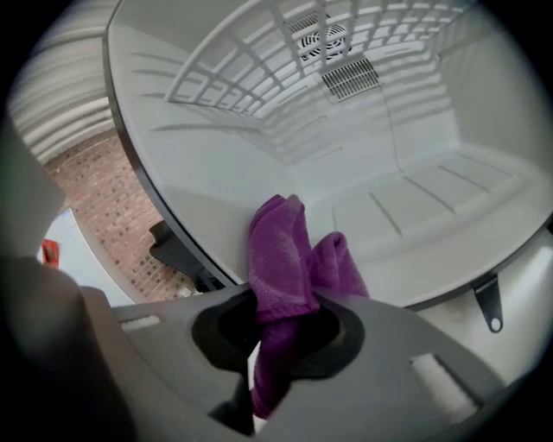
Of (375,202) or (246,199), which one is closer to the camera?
(246,199)

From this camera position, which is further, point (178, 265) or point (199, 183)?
point (178, 265)

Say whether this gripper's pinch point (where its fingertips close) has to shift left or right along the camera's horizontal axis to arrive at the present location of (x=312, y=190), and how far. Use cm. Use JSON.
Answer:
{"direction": "right", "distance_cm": 6.5}

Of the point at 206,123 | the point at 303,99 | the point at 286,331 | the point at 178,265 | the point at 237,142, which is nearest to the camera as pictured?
the point at 286,331

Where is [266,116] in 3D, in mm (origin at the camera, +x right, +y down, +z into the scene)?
(-25, -177, 190)

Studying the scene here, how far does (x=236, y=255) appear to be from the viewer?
9.2 cm

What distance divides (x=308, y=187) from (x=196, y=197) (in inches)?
7.76

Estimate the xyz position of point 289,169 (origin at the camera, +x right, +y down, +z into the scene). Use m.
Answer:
(0.014, -0.091, 0.229)

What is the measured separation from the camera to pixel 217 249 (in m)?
0.081

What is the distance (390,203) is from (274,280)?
0.515 feet

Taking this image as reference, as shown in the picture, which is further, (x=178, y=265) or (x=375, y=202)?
(x=178, y=265)

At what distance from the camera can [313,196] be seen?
0.796 feet

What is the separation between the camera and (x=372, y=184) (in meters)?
0.182

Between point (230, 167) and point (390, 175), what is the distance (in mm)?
231

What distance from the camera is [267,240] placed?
9.9 centimetres

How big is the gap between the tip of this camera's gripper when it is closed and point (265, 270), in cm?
2.7

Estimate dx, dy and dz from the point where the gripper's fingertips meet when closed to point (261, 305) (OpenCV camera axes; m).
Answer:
(-0.006, 0.002, -0.031)

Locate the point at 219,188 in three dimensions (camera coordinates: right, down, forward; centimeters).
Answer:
(-4.8, -2.4, 9.6)

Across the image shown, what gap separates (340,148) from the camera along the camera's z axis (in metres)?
0.189

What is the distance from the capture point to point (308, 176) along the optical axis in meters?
0.228

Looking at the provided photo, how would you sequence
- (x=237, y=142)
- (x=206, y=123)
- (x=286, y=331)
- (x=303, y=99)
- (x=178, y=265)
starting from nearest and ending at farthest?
(x=286, y=331)
(x=206, y=123)
(x=237, y=142)
(x=303, y=99)
(x=178, y=265)

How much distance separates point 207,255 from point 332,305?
0.084 m

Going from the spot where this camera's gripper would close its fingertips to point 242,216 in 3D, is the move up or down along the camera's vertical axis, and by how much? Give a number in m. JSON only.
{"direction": "up", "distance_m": 0.056}

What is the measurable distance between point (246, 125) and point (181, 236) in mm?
166

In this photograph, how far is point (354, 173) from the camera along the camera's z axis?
20.1 cm

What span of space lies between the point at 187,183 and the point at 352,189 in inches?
8.94

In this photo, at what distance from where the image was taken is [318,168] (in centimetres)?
21.6
